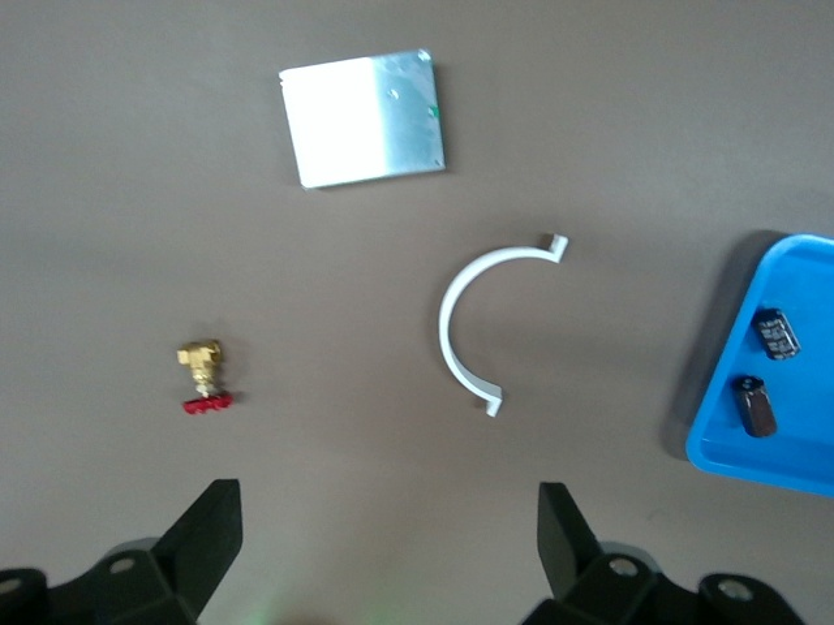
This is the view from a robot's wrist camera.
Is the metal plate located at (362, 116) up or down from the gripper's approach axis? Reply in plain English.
Move up.

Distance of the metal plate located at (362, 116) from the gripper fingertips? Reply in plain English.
My estimate: 368mm.

